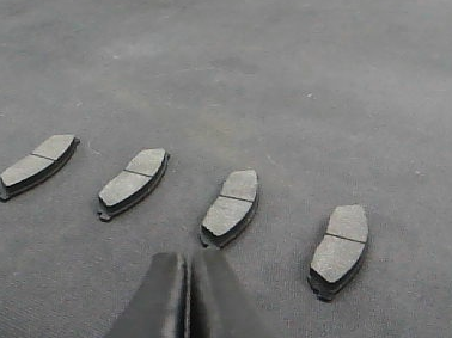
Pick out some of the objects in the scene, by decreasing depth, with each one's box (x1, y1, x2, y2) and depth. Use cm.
gray curved block: [98, 148, 169, 221], 57.2 cm
gray curved block: [200, 170, 259, 248], 52.3 cm
gray curved block: [309, 205, 368, 301], 46.8 cm

